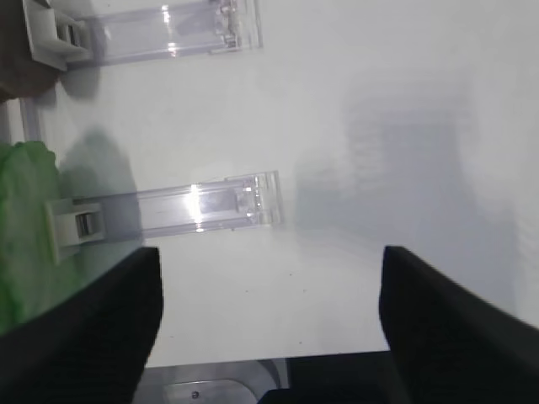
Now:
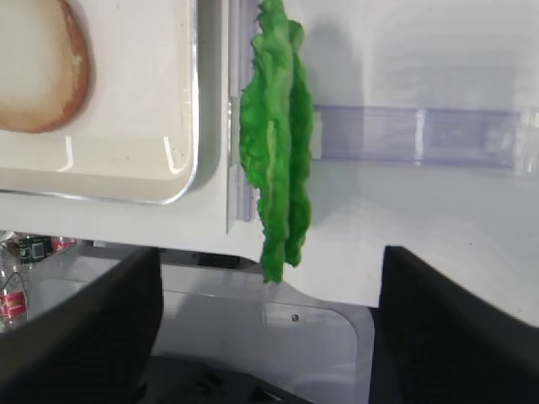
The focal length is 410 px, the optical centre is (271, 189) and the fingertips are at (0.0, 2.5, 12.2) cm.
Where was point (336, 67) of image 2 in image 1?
[108, 165]
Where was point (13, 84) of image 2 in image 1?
out of view
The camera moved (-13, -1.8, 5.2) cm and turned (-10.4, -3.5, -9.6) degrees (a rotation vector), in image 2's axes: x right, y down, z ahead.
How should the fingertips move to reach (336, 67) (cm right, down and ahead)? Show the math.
In image 1: (108, 165)
Lens distortion: small
Without the rotation = (108, 165) rotated by (10.4, 3.5, 9.6) degrees = (144, 65)
Disparity in x = 144 - 336 = -192 px
Pixels from centre = 144 - 271 = -127 px
Depth = (focal length * move right - pixels from centre * move ahead) / disparity = (410 * (-13) - (-127) * 5.2) / (-192) = (-5330 - (-660.4)) / (-192) = -4669.6 / (-192) = 24.3 cm
Right of the camera = (x - centre x) * depth / focal length = (336 - 271) * 24.3 / 410 = 3.9 cm
Down from the camera = (y - centre y) * depth / focal length = (67 - 189) * 24.3 / 410 = -7.2 cm
From the fingertips = (right, down, depth) - fingertips = (3.9, -7.2, 24.3) - (0.0, 2.5, 12.2) = (3.9, -9.7, 12.1) cm
Between the fingers? no
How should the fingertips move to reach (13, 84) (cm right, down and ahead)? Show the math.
In image 1: out of view, so can't triangulate
Estimated depth: about 25.6 cm
Right of the camera = (x - centre x) * depth / focal length = (13 - 271) * 25.6 / 410 = -16.1 cm
Down from the camera = (y - centre y) * depth / focal length = (84 - 189) * 25.6 / 410 = -6.6 cm
From the fingertips = (right, down, depth) - fingertips = (-16.1, -6.6, 25.6) - (0.0, 2.5, 12.2) = (-16.1, -9.1, 13.4) cm
Between the fingers? no
